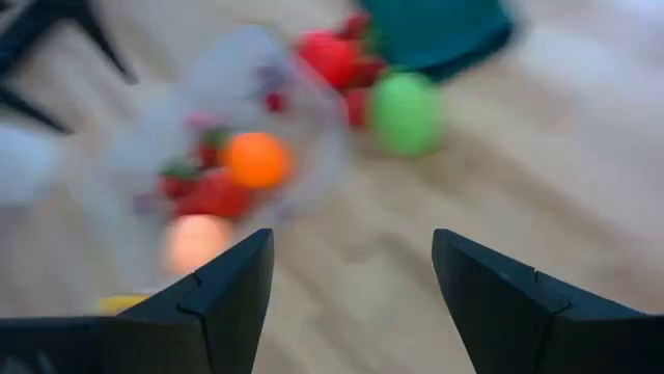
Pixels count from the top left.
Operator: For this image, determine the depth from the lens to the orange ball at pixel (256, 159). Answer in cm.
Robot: about 27.6 cm
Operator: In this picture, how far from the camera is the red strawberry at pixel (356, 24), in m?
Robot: about 0.310 m
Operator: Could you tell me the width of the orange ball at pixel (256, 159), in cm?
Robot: about 5.4 cm
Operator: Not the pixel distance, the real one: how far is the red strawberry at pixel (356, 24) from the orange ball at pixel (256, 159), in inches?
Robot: about 6.2 in
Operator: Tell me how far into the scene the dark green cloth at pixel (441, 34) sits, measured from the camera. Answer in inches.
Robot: about 11.9 in
